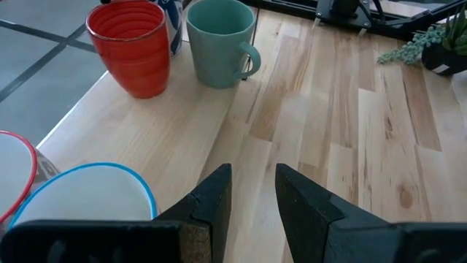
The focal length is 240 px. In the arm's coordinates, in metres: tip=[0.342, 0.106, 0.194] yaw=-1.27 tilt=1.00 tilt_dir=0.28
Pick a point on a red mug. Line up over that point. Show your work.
Red mug: at (125, 23)
Going straight down, the gripper lands at: (237, 256)
Gap right in the picture ≈ -0.148 m
Gap up in the picture ≈ 0.241 m
Picture right, in the arm's axes = (cos(yaw), sin(yaw)) = (cos(-1.27), sin(-1.27)) = (0.296, -0.955)
Picture up, in the arm's axes = (-sin(yaw), cos(yaw)) = (0.955, 0.296)
Move = gap right · picture right + gap up · picture up = -0.148 · (0.296, -0.955) + 0.241 · (0.955, 0.296) = (0.186, 0.213) m
New position = tip + move = (0.342, 0.106) + (0.186, 0.213) = (0.528, 0.319) m
Length of the move = √(0.186² + 0.213²) = 0.283 m
Lined up before the move (within 0.02 m)? 0.283 ≥ 0.02, so no
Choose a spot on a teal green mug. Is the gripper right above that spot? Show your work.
Teal green mug: at (220, 18)
Going straight down, the gripper lands at: (237, 256)
Gap right in the picture ≈ -0.030 m
Gap up in the picture ≈ 0.282 m
Picture right, in the arm's axes = (cos(yaw), sin(yaw)) = (cos(-1.27), sin(-1.27)) = (0.296, -0.955)
Picture up, in the arm's axes = (-sin(yaw), cos(yaw)) = (0.955, 0.296)
Move = gap right · picture right + gap up · picture up = -0.030 · (0.296, -0.955) + 0.282 · (0.955, 0.296) = (0.260, 0.112) m
New position = tip + move = (0.342, 0.106) + (0.260, 0.112) = (0.602, 0.218) m
Length of the move = √(0.260² + 0.112²) = 0.283 m
Lined up (within 0.02 m)? 0.283 ≥ 0.02, so no
